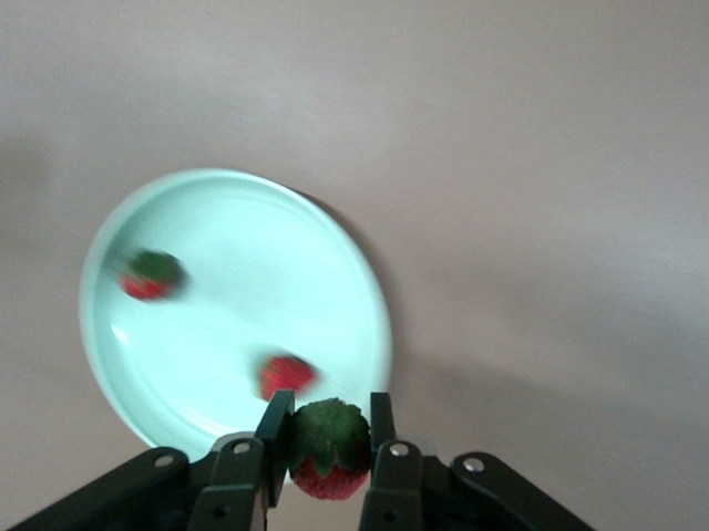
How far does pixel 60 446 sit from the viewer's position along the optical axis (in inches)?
13.41

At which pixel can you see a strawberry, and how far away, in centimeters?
[329, 447], 13.4 centimeters

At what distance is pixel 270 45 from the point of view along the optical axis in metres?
0.262

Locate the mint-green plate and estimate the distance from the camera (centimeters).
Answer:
[222, 221], 27.7 centimeters

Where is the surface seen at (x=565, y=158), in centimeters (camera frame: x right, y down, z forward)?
(11.8, -6.3, 24.2)

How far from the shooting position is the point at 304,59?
0.260 m

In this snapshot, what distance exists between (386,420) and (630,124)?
21.3 cm

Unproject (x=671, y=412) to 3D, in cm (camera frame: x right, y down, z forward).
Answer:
(18.6, 8.4, 25.2)

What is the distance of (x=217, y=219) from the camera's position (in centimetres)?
27.7

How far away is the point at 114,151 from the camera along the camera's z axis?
11.51 inches

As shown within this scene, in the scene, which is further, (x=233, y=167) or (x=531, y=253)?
(x=233, y=167)

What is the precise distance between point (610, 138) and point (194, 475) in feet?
0.836

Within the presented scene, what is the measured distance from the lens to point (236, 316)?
0.288 metres

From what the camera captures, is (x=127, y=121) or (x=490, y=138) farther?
(x=127, y=121)

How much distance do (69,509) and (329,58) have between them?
0.248 m

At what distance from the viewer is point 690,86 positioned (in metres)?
0.225

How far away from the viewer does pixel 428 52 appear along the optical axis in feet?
0.808

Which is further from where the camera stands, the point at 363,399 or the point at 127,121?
the point at 127,121

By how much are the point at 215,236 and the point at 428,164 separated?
0.143 meters
